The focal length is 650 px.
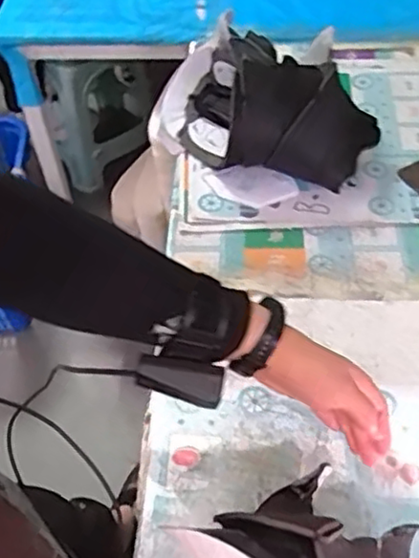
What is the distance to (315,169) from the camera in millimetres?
990

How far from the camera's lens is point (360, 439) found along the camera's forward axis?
60.5cm

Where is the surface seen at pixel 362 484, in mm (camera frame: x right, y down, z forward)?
(167, 226, 705)

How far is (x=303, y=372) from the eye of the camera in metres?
0.53

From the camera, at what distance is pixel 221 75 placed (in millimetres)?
1071

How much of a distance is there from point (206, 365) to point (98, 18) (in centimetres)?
107.1

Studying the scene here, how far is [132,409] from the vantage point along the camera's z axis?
60.12 inches

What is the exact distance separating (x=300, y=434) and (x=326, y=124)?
18.89 inches

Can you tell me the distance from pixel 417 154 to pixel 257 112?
27.0cm

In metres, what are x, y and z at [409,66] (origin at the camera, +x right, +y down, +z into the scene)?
(0.361, -0.381, 1.184)

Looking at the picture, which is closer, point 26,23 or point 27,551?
point 27,551

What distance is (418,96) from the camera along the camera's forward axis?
1.13m

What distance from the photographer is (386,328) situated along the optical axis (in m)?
0.84

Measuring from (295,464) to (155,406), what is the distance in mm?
178

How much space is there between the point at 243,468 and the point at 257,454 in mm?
25

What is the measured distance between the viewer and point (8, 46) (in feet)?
4.48

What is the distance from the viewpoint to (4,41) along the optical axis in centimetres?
135.4

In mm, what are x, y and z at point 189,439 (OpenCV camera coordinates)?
(-22, 187, 751)

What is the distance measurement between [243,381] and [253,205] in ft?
0.99
